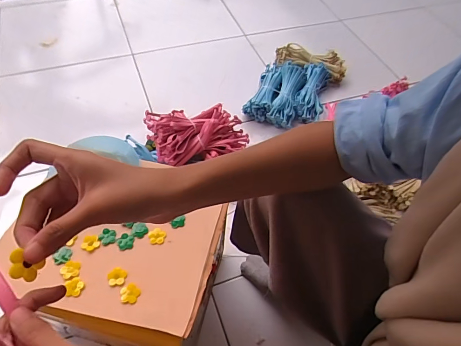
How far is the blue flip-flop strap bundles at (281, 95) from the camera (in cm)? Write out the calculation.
Endpoints: (242, 107), (323, 107)
Physical span ≈ 23.2 cm
Span in the image = 323 − 242 = 81 px
Focal length ≈ 340 px
Depth = focal length × physical span / span in the image = 340 × 23.2 / 81 = 97.4 cm
